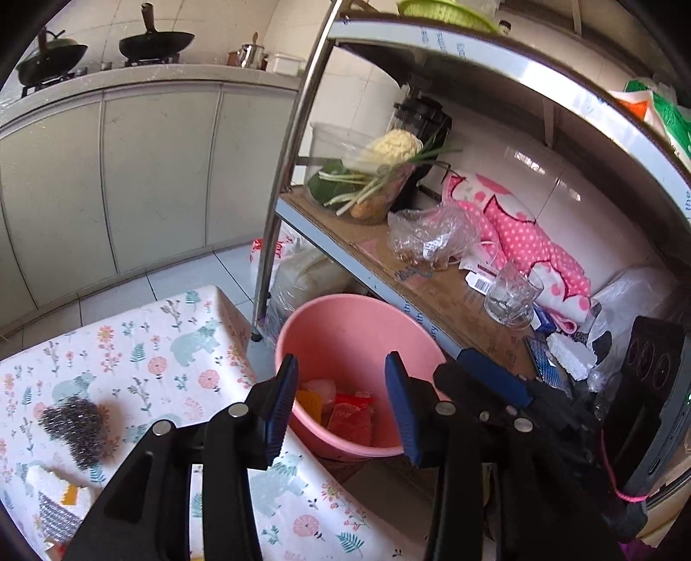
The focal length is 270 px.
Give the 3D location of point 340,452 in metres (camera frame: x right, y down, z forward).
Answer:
(-0.004, 0.175, 0.258)

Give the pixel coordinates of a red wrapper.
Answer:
(351, 421)

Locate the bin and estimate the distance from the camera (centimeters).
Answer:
(333,315), 37.6 centimeters

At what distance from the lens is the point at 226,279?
39.34 inches

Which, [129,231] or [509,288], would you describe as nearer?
[509,288]

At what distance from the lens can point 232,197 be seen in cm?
93.5

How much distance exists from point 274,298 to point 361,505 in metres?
0.536

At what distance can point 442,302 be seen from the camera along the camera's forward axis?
38.4cm

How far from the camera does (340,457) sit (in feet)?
0.910

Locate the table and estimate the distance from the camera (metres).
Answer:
(142, 345), 0.224 metres

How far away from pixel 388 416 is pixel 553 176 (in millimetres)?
658

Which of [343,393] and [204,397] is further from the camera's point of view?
[343,393]

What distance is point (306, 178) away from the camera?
48.5cm

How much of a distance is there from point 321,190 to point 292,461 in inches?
17.02

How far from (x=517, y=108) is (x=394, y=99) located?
385 mm

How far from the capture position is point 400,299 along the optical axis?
0.398 metres

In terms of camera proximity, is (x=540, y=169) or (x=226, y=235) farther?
(x=226, y=235)

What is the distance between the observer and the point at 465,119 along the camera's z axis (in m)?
0.545

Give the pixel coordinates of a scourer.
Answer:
(75,427)

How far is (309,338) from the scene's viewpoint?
0.358m

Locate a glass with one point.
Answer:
[509,297]

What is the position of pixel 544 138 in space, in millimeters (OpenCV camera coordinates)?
(478, -369, 415)

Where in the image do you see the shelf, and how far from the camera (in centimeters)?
(432, 294), 39.2 centimeters
